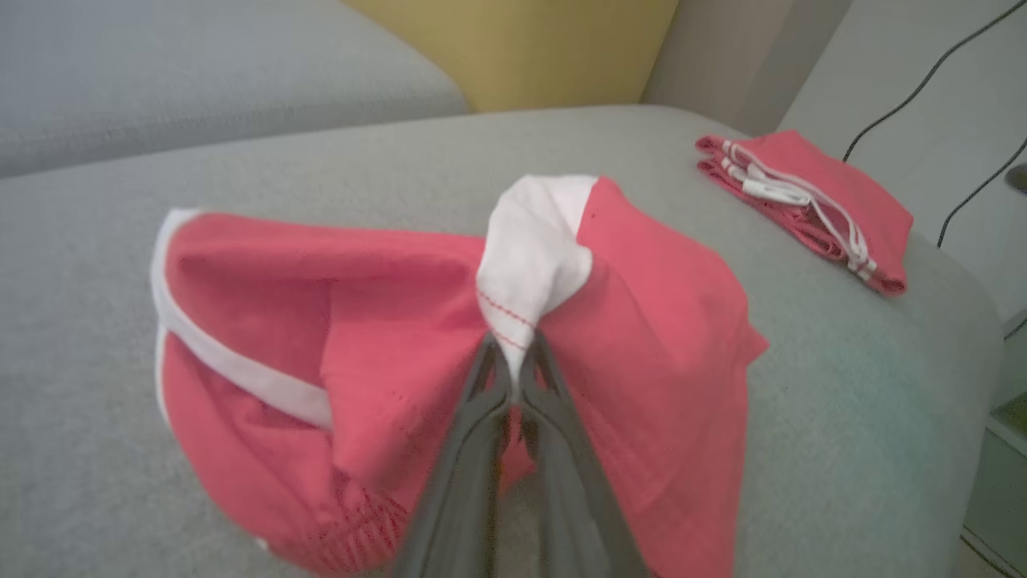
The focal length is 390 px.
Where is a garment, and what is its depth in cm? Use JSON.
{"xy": [326, 322], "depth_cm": 12.3}
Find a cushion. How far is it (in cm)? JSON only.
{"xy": [871, 376], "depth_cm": 23.4}
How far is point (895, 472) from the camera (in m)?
0.196
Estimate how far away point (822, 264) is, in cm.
30.2
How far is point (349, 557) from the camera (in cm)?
10.1
